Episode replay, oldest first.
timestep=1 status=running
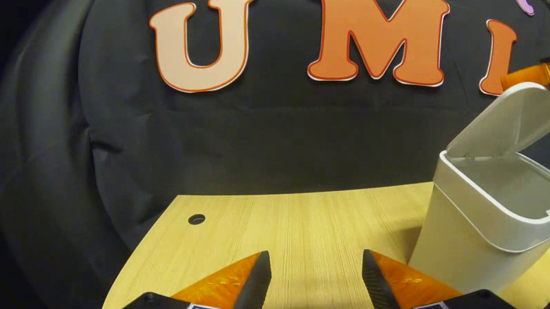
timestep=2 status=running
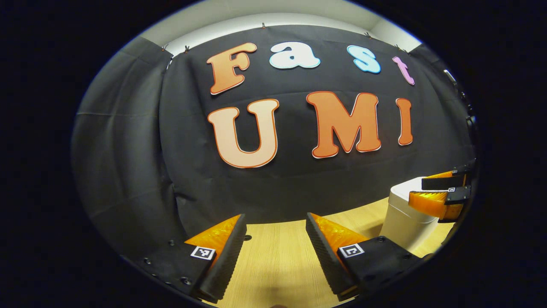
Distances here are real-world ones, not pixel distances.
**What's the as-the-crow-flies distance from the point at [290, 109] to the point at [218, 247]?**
18 in

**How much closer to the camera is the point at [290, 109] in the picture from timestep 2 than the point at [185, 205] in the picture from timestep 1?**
7 in

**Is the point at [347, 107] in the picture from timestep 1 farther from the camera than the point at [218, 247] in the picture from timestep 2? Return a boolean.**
true

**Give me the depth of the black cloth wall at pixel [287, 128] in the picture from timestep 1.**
21 in

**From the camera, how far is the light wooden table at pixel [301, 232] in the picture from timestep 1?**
19 in

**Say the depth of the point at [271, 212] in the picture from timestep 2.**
20 in

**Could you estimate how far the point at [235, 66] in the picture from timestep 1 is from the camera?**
18 in

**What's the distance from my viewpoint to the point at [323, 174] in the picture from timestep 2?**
19 in

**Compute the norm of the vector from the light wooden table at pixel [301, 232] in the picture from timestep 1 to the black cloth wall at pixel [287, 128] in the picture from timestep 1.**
11 in

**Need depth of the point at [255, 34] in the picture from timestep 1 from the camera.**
16 in

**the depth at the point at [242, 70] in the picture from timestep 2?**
17 in

